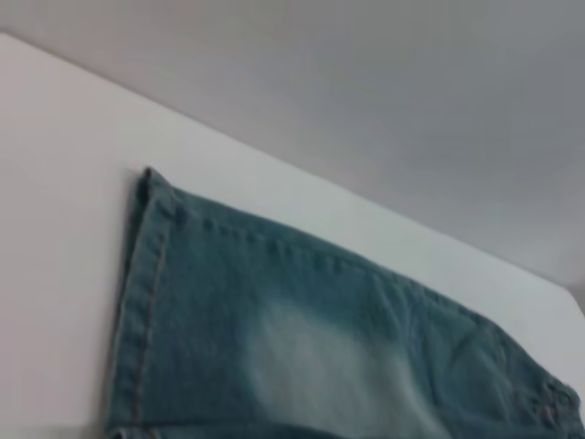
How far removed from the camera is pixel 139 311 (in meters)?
0.27

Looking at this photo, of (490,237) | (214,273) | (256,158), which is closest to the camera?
(214,273)

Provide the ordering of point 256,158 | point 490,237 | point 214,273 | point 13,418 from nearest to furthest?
point 13,418, point 214,273, point 256,158, point 490,237

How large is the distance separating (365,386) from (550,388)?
0.862 ft

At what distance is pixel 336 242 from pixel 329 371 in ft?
0.39

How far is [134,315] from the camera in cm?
26.3

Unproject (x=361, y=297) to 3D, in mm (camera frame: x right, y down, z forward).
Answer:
(54, 55, 399)

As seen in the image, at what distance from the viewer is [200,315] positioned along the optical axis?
289 mm

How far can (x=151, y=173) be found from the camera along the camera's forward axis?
0.33 m

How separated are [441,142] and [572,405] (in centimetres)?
28.1

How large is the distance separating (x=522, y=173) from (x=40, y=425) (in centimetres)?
46.5

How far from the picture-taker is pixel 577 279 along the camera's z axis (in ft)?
2.51

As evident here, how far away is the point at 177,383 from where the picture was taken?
25.9 centimetres

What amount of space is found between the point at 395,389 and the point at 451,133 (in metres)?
0.22

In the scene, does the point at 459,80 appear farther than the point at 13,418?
Yes

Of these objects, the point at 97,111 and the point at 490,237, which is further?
the point at 490,237

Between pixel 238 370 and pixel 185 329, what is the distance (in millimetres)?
36

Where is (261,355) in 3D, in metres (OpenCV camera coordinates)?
(-0.014, 0.073, 0.306)

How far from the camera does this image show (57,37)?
1.129 feet

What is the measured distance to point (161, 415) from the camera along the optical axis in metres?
0.24

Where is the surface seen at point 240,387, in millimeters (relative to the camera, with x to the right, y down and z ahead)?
(-23, 84, 284)

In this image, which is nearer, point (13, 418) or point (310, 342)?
point (13, 418)

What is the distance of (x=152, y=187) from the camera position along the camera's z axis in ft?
1.05
